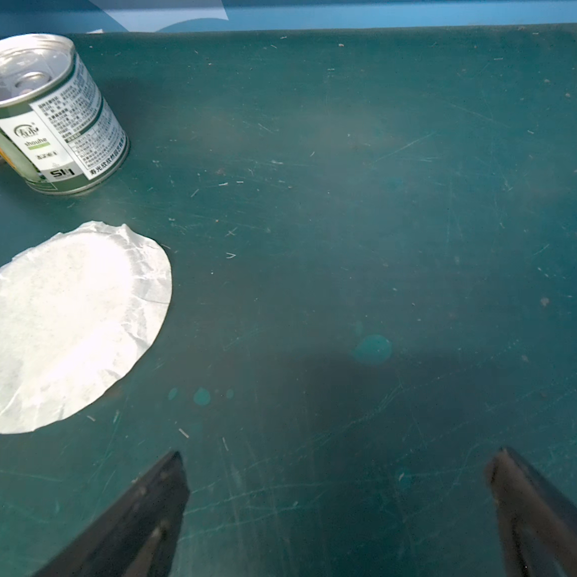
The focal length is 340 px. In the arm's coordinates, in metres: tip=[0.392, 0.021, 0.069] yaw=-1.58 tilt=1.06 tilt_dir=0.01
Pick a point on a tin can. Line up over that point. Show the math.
Tin can: at (37, 109)
Spot straight below the gripper: (333, 501)
Error right in the picture ≈ -0.175 m
Error up in the picture ≈ 0.179 m
Picture right, in the arm's axes = (cos(yaw), sin(yaw)) = (cos(-1.58), sin(-1.58)) = (-0.009, -1.000)
Picture up, in the arm's axes = (-sin(yaw), cos(yaw)) = (1.000, -0.009)
Move = error right × picture right + error up × picture up = -0.175 × (-0.009, -1.000) + 0.179 × (1.000, -0.009) = (0.181, 0.173) m
Goal = tip + move = (0.392, 0.021) + (0.181, 0.173) = (0.573, 0.194) m
Length of the move = √(0.181² + 0.173²) = 0.250 m
Lined up to begin with (within 0.02 m)? 0.250 ≥ 0.02, so no
